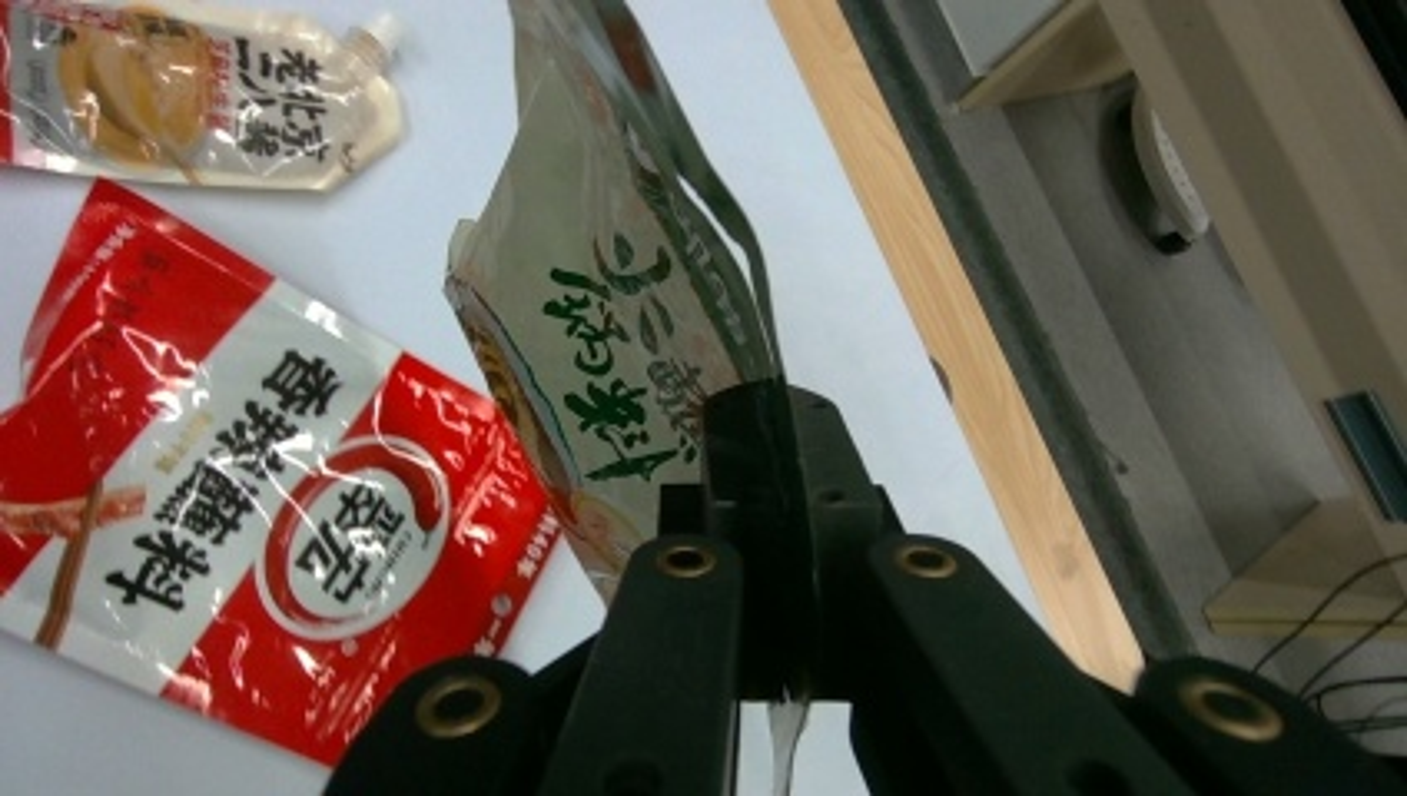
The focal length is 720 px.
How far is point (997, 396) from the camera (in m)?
0.50
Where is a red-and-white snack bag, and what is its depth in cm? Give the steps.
Location: (280, 525)
Opposite edges: (158, 694), (345, 320)
Apparent size = √((345 - 158)² + (694 - 320)²) = 418 px
Actual size ≈ 15.6 cm
Depth = focal length · actual size / apparent size = 720 · 15.6 / 418 = 26.9 cm
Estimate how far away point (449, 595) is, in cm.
30.0
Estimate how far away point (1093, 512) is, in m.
1.36
